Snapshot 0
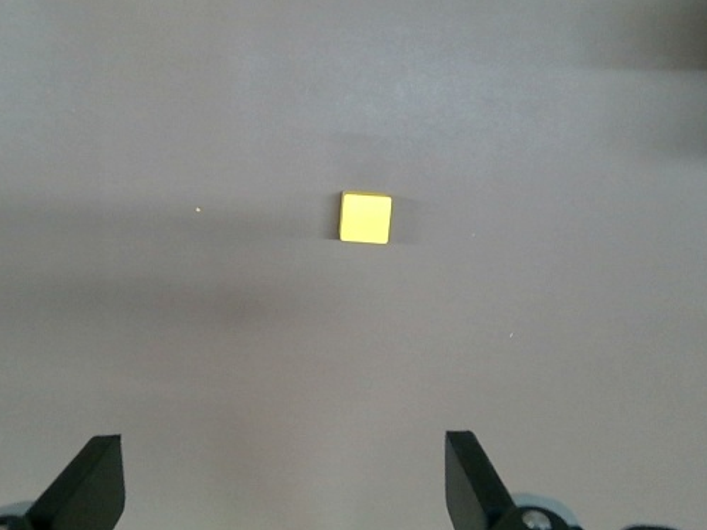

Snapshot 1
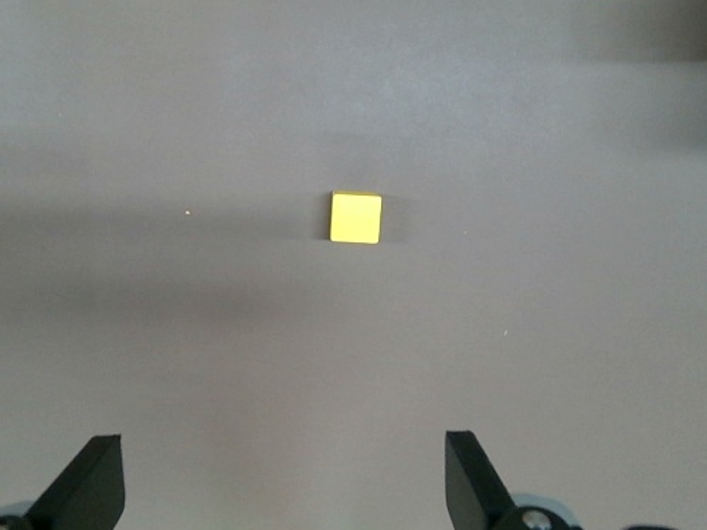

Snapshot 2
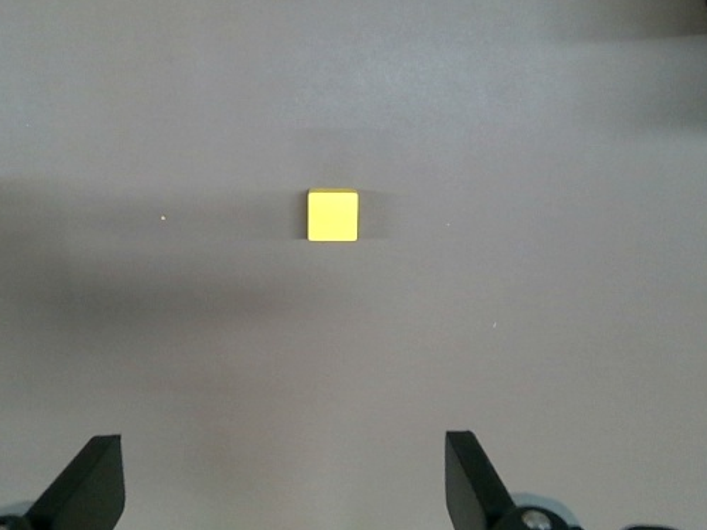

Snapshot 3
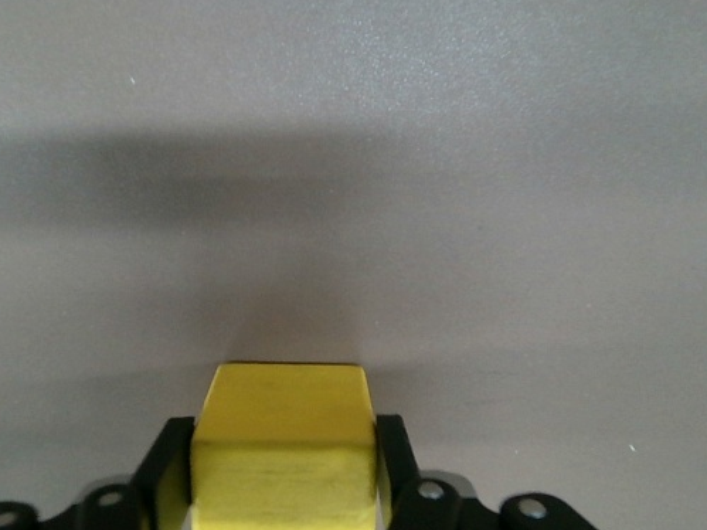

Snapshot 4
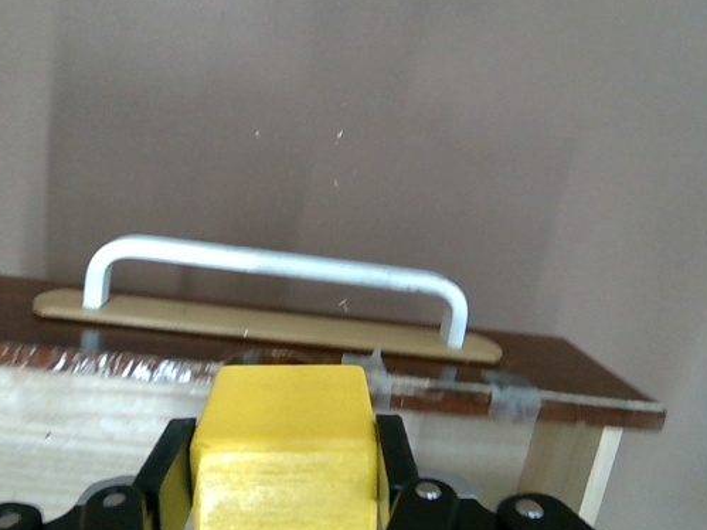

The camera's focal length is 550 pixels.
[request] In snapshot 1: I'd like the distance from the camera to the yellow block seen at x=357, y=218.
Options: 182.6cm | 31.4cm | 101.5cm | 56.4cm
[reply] 56.4cm
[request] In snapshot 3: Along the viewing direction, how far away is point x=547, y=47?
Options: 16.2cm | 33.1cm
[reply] 16.2cm
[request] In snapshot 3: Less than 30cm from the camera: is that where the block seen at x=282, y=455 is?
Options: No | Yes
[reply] Yes
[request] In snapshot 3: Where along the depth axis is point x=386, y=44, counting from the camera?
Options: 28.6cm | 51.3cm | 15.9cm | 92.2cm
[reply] 15.9cm
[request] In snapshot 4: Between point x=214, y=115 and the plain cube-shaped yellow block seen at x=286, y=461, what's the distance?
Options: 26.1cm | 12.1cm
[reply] 26.1cm
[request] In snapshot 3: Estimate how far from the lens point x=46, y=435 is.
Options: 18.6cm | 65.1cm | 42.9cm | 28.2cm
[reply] 18.6cm
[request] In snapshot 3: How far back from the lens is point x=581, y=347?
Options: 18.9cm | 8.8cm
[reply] 18.9cm
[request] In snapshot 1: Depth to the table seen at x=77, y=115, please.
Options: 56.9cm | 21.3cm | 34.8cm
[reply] 56.9cm
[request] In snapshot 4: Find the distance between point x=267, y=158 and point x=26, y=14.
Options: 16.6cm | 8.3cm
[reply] 16.6cm
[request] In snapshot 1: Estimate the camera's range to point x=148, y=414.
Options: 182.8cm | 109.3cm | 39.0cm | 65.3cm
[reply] 65.3cm
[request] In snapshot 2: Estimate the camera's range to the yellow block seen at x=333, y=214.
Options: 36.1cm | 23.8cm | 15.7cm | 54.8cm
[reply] 54.8cm
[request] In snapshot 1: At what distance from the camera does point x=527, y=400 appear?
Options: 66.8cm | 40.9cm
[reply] 66.8cm
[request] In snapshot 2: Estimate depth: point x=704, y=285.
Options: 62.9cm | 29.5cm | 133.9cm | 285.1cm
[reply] 62.9cm
